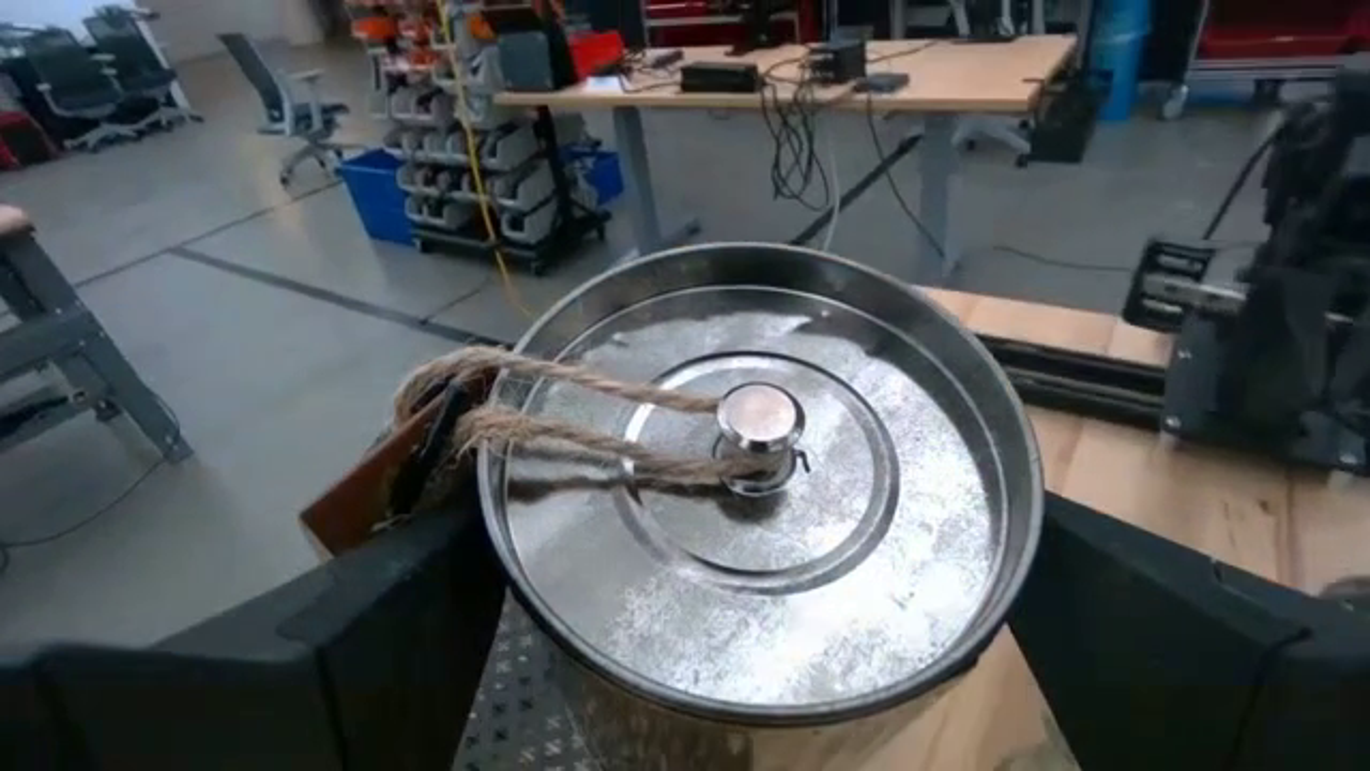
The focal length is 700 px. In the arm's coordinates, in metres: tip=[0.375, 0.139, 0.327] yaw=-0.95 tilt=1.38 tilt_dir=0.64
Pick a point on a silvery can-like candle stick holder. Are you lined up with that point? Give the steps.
Silvery can-like candle stick holder: at (748, 515)
Where the gripper would land if it went straight down: (754, 513)
Gap right in the picture ≈ -0.001 m
Gap up in the picture ≈ -0.013 m
Picture right, in the arm's axes = (cos(yaw), sin(yaw)) = (cos(-0.95), sin(-0.95)) = (0.582, -0.813)
Picture up, in the arm's axes = (-sin(yaw), cos(yaw)) = (0.813, 0.582)
Move = gap right · picture right + gap up · picture up = -0.001 · (0.582, -0.813) + (-0.013) · (0.813, 0.582) = (-0.011, -0.007) m
New position = tip + move = (0.375, 0.139) + (-0.011, -0.007) = (0.364, 0.132) m
Length of the move = √((-0.011)² + (-0.007)²) = 0.013 m
Lined up (within 0.02 m)? 0.013 < 0.02, so yes
